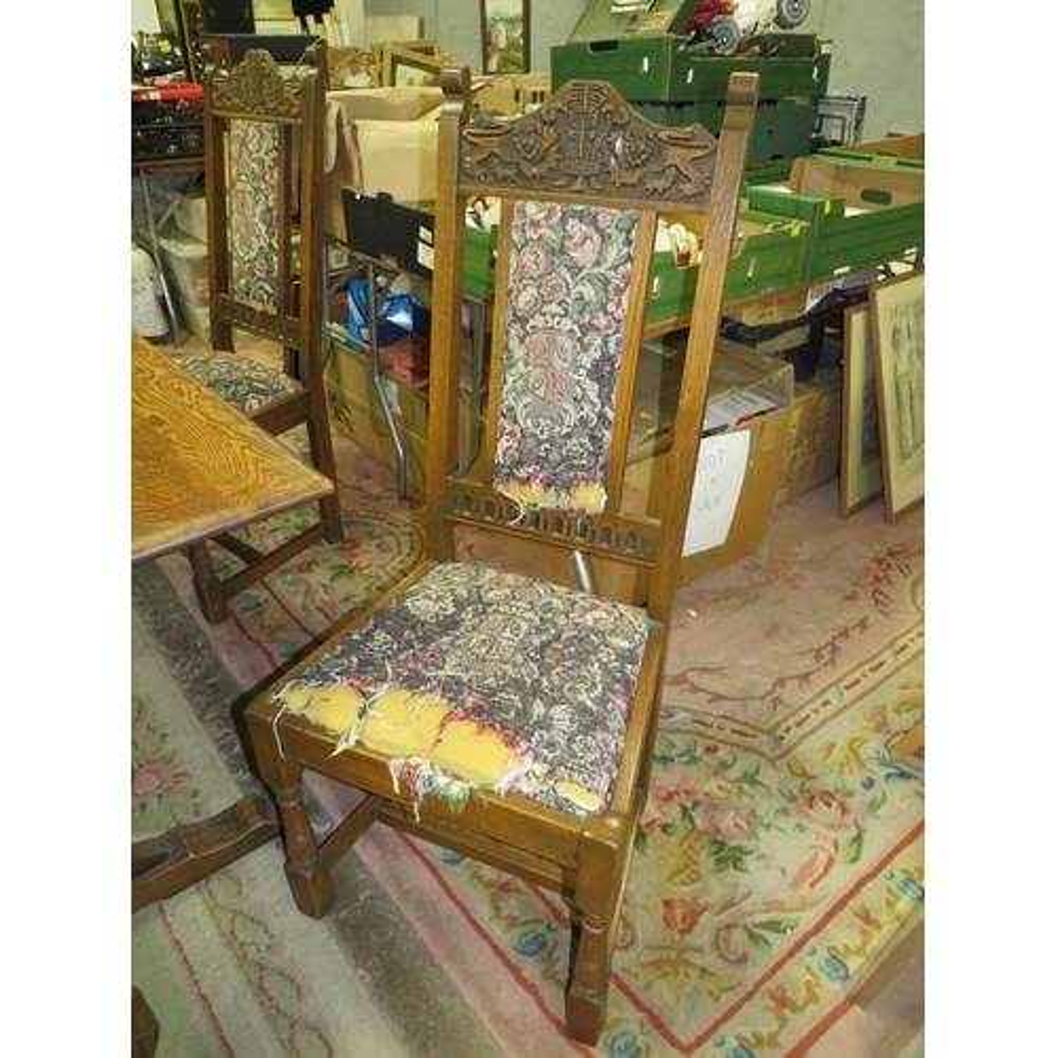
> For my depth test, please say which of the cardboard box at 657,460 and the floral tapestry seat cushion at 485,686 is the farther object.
The cardboard box, I'd say.
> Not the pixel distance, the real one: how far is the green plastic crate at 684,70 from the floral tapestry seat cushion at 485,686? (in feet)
Estimated: 4.2 feet.
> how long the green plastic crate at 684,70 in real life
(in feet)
Probably 1.7 feet.
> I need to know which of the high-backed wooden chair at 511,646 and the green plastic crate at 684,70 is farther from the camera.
The green plastic crate is more distant.
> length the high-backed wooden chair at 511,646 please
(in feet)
Probably 3.6 feet.
